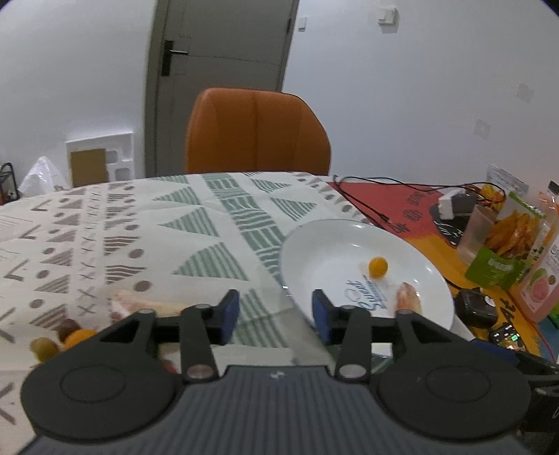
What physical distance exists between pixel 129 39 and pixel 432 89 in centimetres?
147.1

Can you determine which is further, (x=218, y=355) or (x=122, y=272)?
(x=122, y=272)

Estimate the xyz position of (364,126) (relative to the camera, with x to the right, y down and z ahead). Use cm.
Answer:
(36.5, -44.8, 98.4)

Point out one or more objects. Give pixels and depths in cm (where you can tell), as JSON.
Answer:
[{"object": "small orange fruit", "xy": [378, 267], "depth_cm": 28.4}, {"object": "orange chair", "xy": [259, 133], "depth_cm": 72.3}, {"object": "black cable", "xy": [367, 207]}, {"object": "white plate", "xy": [325, 245], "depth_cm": 30.5}, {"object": "pink juice bottle", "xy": [542, 280]}]

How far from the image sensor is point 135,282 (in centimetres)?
22.7

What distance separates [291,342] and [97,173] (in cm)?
155.2

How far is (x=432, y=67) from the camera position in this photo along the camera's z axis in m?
0.622

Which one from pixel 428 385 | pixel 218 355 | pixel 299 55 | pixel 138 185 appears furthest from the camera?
pixel 299 55

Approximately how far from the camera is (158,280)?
23.7 centimetres

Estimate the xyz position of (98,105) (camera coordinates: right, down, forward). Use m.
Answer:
(-1.010, -0.723, 1.076)

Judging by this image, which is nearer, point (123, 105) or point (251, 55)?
point (123, 105)

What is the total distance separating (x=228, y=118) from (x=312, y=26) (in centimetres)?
105.1

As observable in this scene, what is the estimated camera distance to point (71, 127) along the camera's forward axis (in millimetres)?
1050

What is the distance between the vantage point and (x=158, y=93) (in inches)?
47.70

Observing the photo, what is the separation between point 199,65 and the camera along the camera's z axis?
1.220 m

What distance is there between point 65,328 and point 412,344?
230 mm

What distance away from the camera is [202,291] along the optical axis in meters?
0.235

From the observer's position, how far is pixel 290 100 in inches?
29.03
